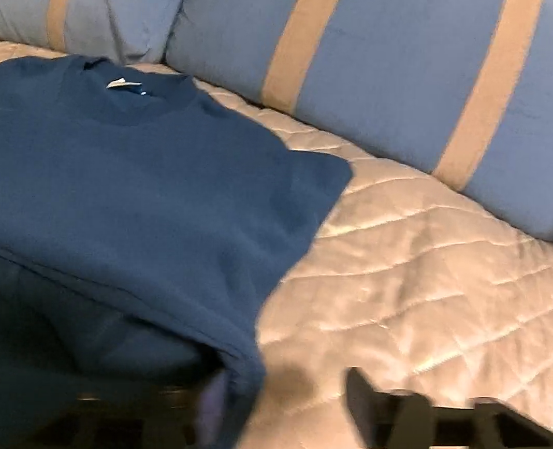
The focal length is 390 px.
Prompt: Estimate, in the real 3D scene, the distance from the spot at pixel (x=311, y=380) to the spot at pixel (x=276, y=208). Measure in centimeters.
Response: 13.4 cm.

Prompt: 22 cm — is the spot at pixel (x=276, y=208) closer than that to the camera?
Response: No.

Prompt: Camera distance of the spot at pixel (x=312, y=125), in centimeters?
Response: 46.1 cm.

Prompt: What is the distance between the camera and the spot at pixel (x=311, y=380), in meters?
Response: 0.187 m.

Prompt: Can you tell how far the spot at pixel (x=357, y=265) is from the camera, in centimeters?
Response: 28.0 cm.

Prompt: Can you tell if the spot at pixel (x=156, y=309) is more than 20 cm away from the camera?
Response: No.

